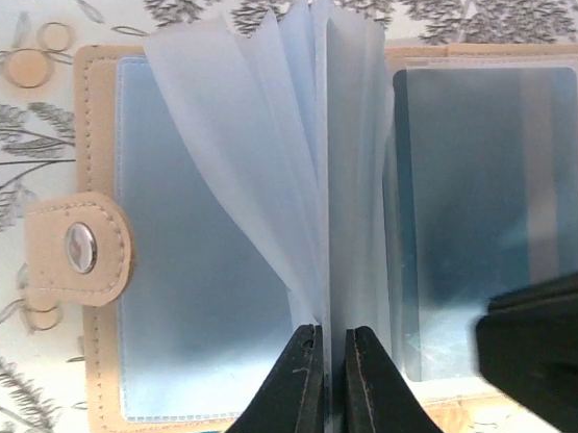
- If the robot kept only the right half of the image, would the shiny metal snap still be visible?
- no
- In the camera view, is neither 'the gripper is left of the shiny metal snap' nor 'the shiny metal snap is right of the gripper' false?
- no
